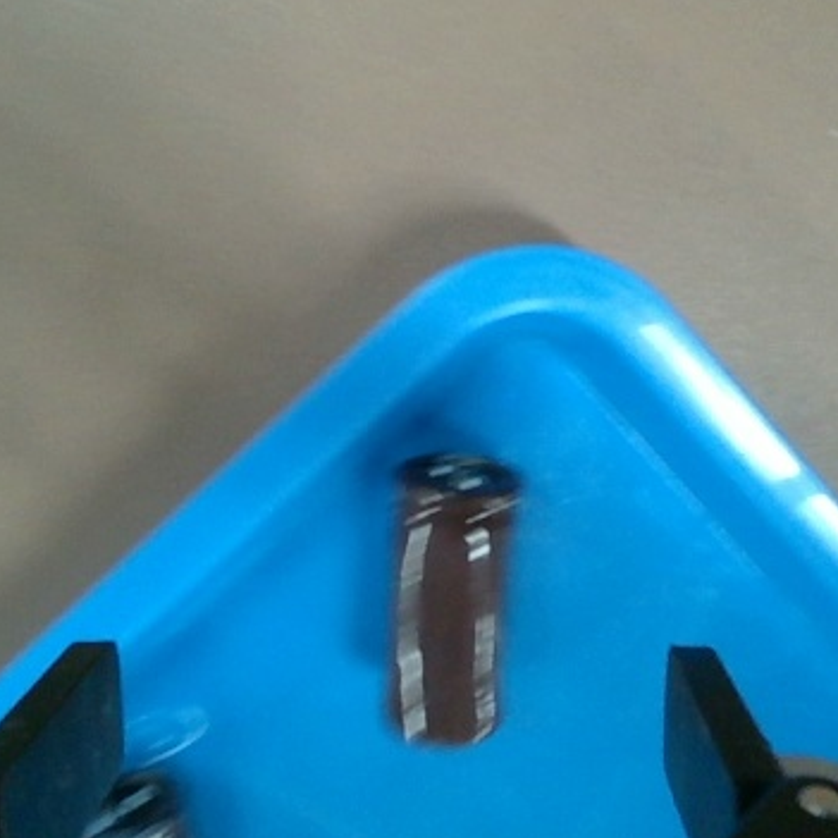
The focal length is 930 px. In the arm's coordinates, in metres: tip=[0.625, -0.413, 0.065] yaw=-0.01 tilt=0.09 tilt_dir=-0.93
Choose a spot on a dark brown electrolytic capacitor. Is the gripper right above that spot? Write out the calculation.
Dark brown electrolytic capacitor: at (450, 600)
Going straight down, the gripper lands at: (394, 613)
Gap right in the image ≈ 0.012 m
Gap up in the image ≈ 0.004 m
Image right, in the arm's axes = (cos(yaw), sin(yaw)) = (cos(-0.01), sin(-0.01)) = (1.000, -0.010)
Image up, in the arm's axes = (-sin(yaw), cos(yaw)) = (0.010, 1.000)
Move = gap right × image right + gap up × image up = 0.012 × (1.000, -0.010) + 0.004 × (0.010, 1.000) = (0.012, 0.004) m
Goal = tip + move = (0.625, -0.413) + (0.012, 0.004) = (0.637, -0.409) m
Length of the move = √(0.012² + 0.004²) = 0.013 m
Lined up (within 0.02 m)? 0.013 < 0.02, so yes
